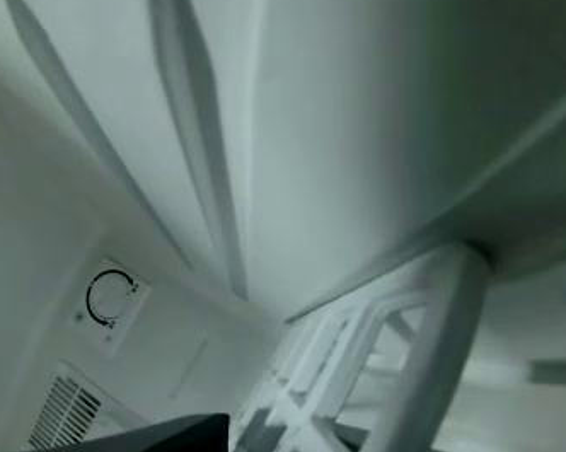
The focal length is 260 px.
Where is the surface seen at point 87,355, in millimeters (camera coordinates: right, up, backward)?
(-160, -97, -157)

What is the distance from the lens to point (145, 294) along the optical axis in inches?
7.32

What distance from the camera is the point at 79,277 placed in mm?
181

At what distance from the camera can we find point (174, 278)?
193 millimetres

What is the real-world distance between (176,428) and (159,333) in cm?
13.4

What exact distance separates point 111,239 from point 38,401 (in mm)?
161

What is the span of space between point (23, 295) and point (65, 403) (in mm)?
96

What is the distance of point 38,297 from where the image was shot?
0.149 meters

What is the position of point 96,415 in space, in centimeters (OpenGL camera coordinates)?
(-15.0, -14.2, -13.7)

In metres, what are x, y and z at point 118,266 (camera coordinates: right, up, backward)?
(-0.138, -0.029, -0.191)

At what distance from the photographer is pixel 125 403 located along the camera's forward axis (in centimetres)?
14.5

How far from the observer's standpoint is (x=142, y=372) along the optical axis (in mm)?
159

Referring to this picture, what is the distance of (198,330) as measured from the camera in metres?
0.179

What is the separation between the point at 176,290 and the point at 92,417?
0.128 meters

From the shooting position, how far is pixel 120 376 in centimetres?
15.5

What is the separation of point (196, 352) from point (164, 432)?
12.5 cm

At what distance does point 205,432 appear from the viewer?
64mm
